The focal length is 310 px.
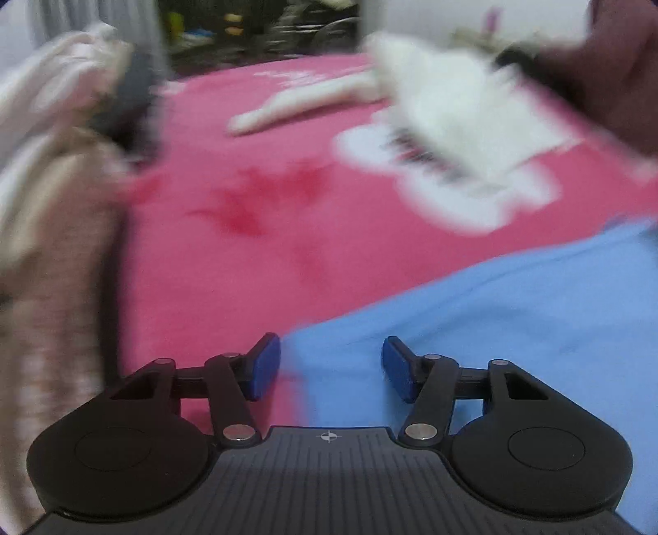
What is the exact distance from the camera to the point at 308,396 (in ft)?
0.465

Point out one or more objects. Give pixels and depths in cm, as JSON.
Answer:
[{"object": "light blue garment", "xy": [514, 321], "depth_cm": 16.6}, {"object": "pink flowered blanket", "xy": [255, 214], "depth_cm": 23.1}]

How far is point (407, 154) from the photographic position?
1.022ft

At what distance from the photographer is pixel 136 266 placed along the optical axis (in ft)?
0.618

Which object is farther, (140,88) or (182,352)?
(140,88)

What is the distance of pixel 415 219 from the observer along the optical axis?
242 mm

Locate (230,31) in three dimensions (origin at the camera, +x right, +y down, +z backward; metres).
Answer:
(-0.647, -1.501, -1.429)

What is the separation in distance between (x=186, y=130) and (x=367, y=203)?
0.257 m

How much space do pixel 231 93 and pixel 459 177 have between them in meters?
0.372

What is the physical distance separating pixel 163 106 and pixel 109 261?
1.140 ft

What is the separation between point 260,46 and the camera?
1574 mm

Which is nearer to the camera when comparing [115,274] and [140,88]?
[115,274]

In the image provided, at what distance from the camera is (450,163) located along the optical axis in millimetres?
298

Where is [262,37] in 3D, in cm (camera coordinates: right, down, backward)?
(-45.4, -149.6, -152.9)

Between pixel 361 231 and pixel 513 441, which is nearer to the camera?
pixel 513 441

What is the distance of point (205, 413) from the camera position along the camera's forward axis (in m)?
0.130

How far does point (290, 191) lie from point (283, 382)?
6.39 inches

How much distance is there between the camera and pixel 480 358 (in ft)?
0.492
